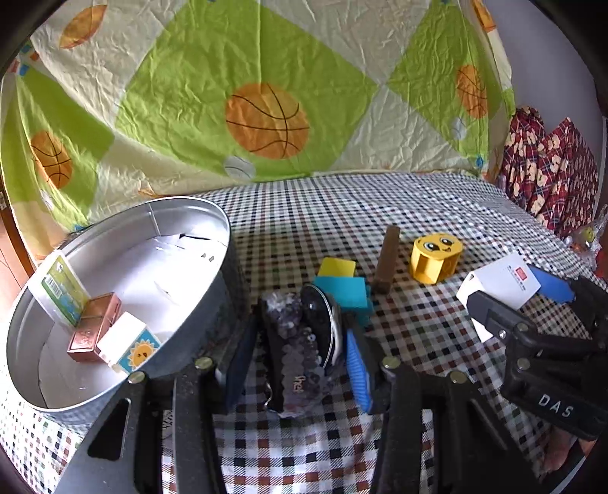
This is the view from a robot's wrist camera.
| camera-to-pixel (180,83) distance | 283 millimetres |
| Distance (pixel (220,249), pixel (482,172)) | 703 millimetres |
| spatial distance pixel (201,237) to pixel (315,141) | 298 millimetres |
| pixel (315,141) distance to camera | 415 millimetres |
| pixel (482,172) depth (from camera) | 477 millimetres |
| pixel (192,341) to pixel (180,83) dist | 427 millimetres |
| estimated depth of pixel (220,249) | 237 millimetres |
